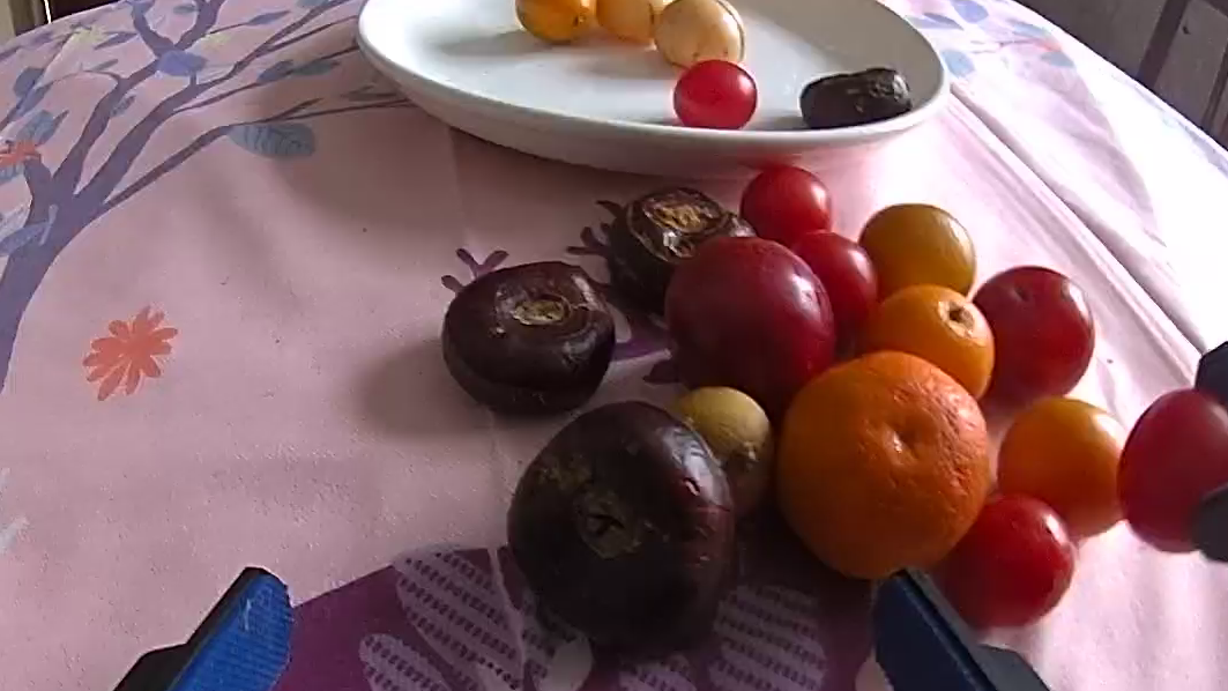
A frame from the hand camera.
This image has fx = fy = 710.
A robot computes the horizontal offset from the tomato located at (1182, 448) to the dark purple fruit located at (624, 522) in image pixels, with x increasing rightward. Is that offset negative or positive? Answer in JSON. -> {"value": "negative"}
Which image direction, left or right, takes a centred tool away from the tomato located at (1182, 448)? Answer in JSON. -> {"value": "left"}
